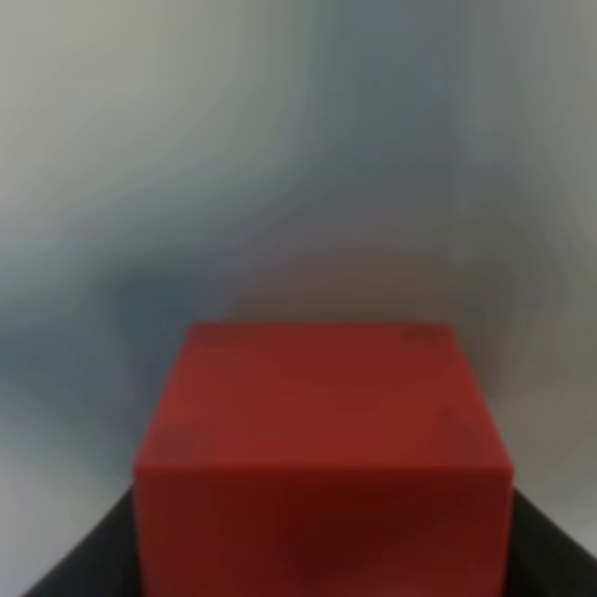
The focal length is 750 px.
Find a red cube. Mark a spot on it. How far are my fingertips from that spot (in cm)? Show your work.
Where the fingertips would meet: at (329, 487), depth ~ 12.4 cm
Red cube: at (321, 462), depth ~ 8.7 cm
Forward = object depth - fingertip depth = 8.7 - 12.4 = -3.7 cm
Right of the fingertips ~ -0.2 cm
Down from the fingertips ~ -1.2 cm
Straight-line distance = sqrt(forward**2 + right**2 + down**2) = sqrt((-3.7)**2 + (-0.2)**2 + (-1.2)**2) = 3.9 cm
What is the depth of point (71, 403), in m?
0.129
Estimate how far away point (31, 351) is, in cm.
12.5
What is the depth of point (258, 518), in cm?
8.8
